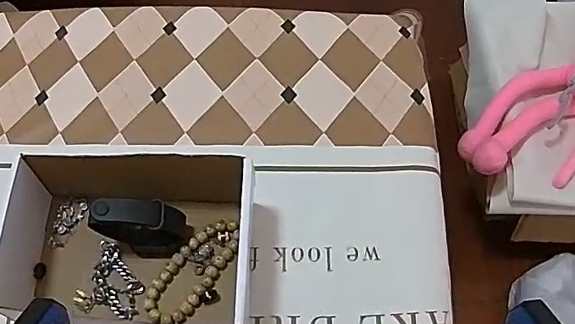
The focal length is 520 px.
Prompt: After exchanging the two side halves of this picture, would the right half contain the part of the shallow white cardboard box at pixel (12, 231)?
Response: Yes

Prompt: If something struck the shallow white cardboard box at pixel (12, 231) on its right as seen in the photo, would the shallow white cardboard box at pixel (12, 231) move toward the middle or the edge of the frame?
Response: The edge

